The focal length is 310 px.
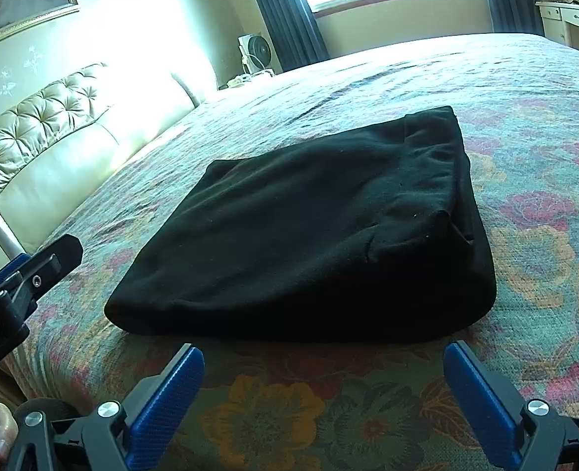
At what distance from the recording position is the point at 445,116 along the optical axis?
0.201m

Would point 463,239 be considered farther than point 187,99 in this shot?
No

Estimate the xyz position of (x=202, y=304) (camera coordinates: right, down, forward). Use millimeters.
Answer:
(-55, 42, 184)

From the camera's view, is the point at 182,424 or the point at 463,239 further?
the point at 182,424

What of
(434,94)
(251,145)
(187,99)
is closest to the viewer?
(434,94)

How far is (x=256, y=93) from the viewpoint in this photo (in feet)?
3.894

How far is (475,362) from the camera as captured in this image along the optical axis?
80 millimetres

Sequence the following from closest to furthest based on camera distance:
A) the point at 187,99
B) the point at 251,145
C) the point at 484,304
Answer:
the point at 484,304 < the point at 251,145 < the point at 187,99

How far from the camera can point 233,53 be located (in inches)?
99.86

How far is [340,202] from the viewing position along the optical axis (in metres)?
0.203

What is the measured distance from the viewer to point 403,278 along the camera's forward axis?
5.40 inches

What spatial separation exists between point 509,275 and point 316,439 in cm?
15.5

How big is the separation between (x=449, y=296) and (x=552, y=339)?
0.235ft

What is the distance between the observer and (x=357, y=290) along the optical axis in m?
0.146

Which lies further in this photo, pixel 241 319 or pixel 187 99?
pixel 187 99

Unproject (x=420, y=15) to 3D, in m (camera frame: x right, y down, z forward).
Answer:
(1.169, -2.181, 2.201)

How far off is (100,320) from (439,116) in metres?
0.403

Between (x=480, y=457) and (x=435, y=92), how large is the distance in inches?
21.36

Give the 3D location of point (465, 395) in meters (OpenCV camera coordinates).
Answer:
(0.058, 0.053, 0.080)

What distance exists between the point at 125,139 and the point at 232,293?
1.354 metres

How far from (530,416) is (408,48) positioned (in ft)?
4.368

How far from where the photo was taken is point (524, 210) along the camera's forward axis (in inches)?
7.59

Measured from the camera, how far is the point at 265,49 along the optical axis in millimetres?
2541
